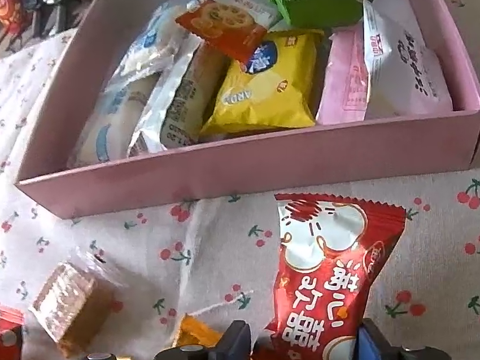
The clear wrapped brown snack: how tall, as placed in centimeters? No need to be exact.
I'd say 2 cm.
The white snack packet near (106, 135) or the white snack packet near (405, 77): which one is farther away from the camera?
My answer is the white snack packet near (106, 135).
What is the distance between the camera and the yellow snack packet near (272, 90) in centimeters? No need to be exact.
Maybe 21 cm.
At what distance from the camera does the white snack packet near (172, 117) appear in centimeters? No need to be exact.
Roughly 21 cm from the viewpoint.
